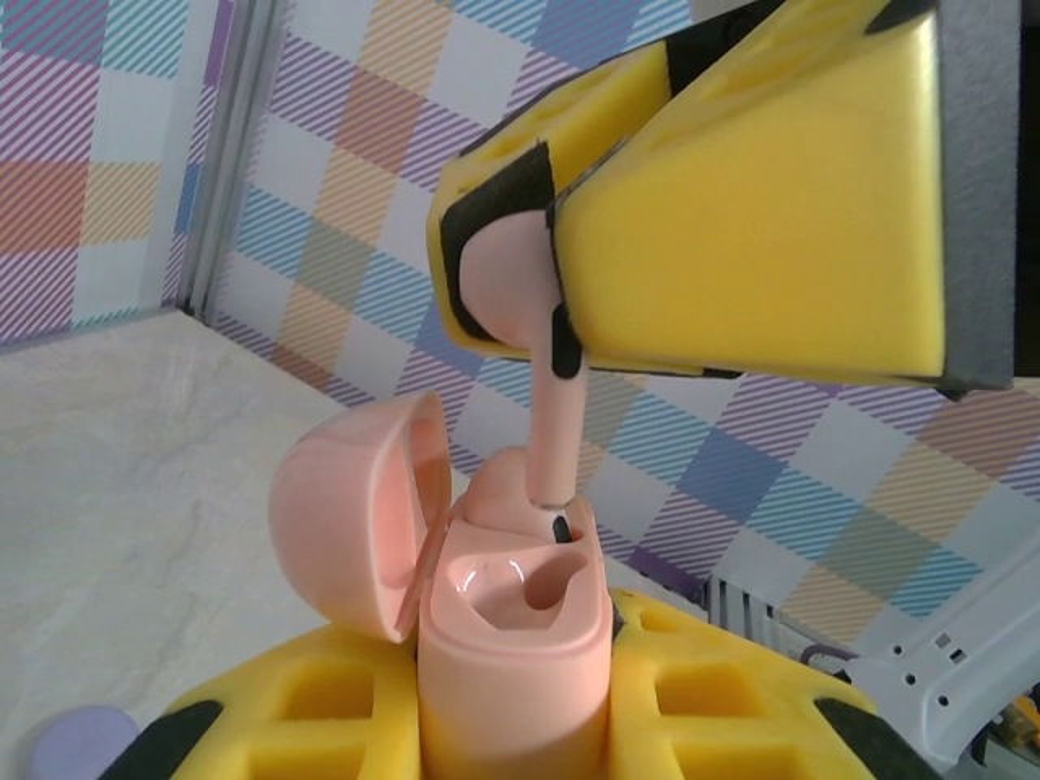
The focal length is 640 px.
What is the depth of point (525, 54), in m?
0.641
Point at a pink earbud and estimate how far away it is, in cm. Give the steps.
Pixel: (507, 272)
Edges: (494, 221), (570, 498)
Span in the image = √((570 − 494)² + (498 − 221)²) = 287 px
Physical span ≈ 3.3 cm
Distance from the camera = focal length × physical span ÷ span in the image = 640 × 3.3 ÷ 287 = 7.4 cm
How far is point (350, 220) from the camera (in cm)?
75.1
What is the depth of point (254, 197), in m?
0.778
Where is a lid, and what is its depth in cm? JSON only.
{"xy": [359, 511], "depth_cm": 6.0}
